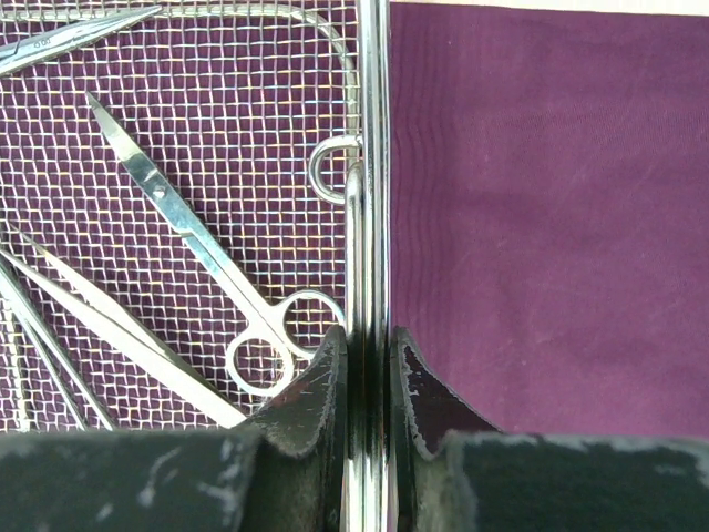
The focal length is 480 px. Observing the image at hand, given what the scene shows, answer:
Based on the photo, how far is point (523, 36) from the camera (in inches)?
6.52

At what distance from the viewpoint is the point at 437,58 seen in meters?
0.171

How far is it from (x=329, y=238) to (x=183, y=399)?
9.4 cm

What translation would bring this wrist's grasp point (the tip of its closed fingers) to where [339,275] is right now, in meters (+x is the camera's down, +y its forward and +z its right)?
(-0.018, 0.043, -0.012)

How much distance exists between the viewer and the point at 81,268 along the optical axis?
8.13 inches

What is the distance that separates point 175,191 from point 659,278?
0.189 meters

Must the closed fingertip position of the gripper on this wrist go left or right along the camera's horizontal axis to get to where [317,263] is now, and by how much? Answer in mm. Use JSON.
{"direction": "left", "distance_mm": 21}

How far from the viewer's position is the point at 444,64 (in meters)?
0.172

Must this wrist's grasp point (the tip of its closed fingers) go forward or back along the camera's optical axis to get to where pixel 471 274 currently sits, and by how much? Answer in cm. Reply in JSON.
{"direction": "forward", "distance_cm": 3.6}

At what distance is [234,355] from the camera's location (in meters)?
0.202

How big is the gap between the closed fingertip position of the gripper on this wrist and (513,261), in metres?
0.068

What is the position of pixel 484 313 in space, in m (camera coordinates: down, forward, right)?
(0.019, 0.186, 0.052)

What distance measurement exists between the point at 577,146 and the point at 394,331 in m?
0.100

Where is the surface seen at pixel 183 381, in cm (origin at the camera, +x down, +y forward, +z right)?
(4.8, 20.5, -7.1)

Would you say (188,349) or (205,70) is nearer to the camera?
(205,70)

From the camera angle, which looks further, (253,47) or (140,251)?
(140,251)

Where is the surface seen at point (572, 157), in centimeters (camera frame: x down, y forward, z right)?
(-4.0, 17.1, 8.0)

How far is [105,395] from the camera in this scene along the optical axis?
0.215 meters

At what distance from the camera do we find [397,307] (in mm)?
192

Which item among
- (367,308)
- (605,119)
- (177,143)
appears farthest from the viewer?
(177,143)

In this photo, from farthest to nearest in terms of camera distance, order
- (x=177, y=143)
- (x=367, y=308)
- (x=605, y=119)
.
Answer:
1. (x=177, y=143)
2. (x=605, y=119)
3. (x=367, y=308)

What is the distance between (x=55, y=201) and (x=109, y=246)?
0.095 feet

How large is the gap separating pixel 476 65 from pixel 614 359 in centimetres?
12.4

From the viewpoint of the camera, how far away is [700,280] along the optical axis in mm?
171

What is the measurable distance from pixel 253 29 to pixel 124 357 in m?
0.144

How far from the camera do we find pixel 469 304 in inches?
7.34
